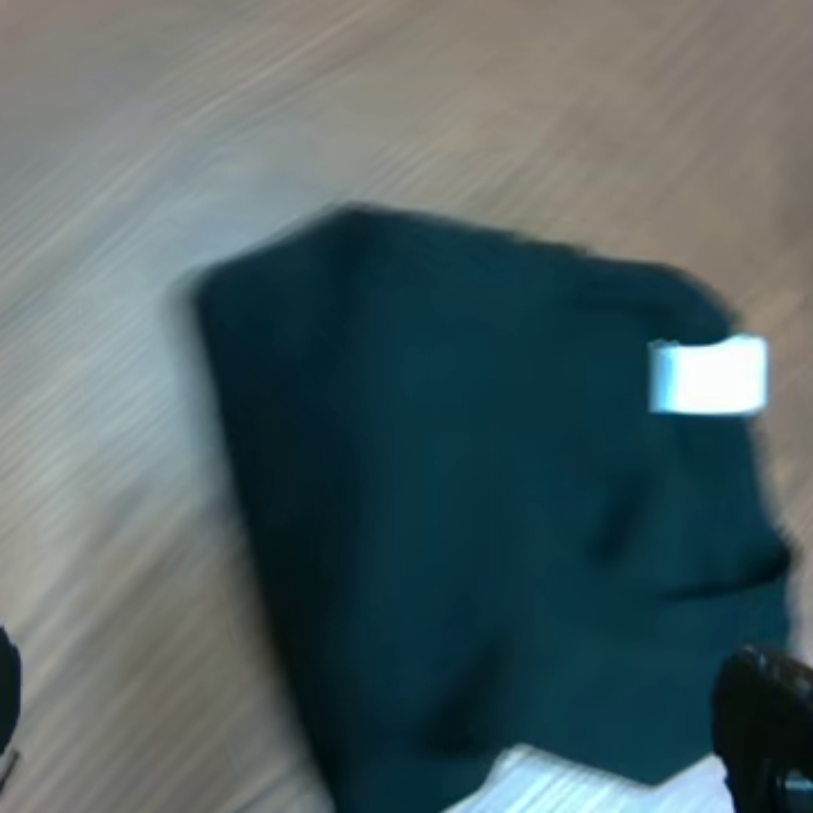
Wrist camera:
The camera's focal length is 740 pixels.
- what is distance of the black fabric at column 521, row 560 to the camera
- 0.31m
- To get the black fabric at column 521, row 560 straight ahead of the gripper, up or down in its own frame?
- down
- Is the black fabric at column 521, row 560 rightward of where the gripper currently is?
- yes
